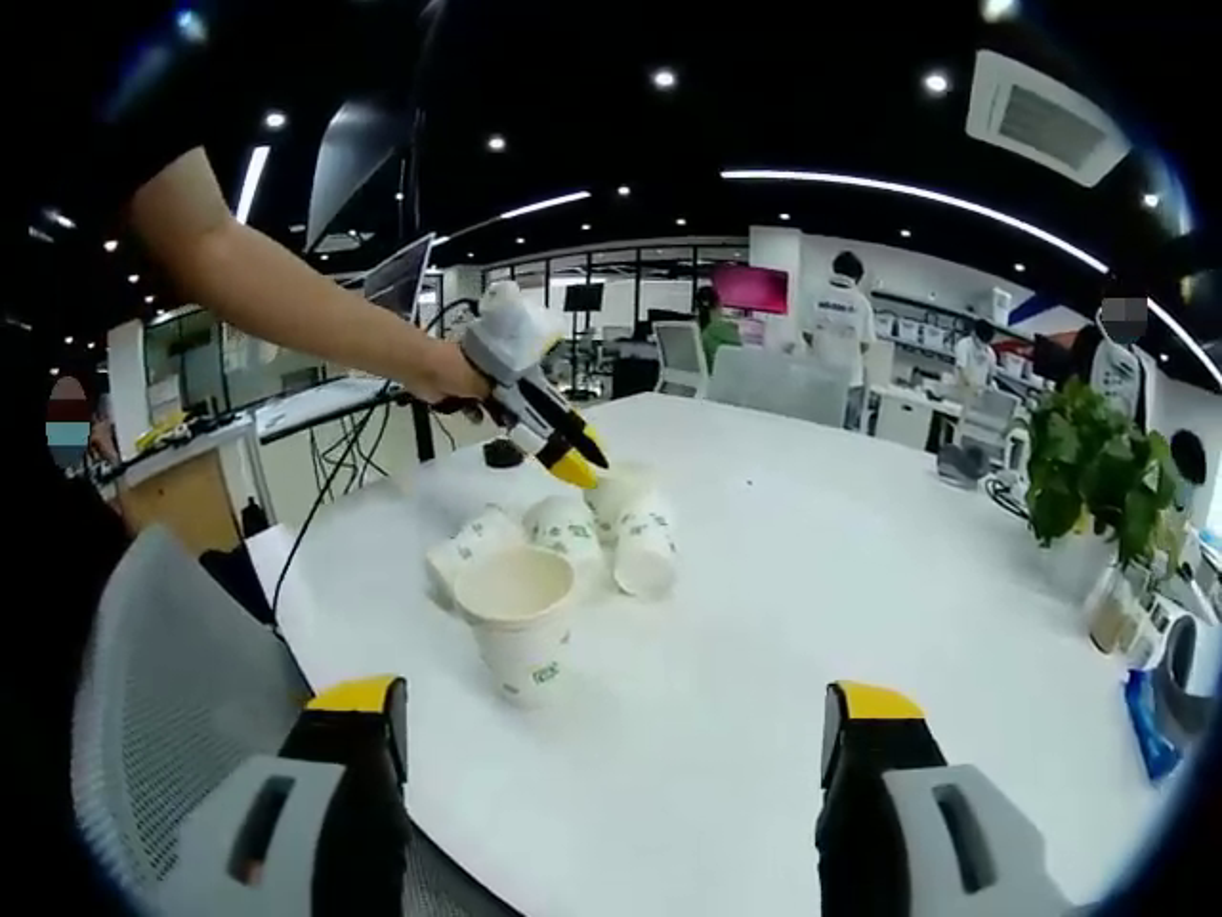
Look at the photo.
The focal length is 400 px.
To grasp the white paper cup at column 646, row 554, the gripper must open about 5.0cm.
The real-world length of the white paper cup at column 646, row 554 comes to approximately 9.7cm.
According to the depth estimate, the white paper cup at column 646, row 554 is 34.0cm from the camera.
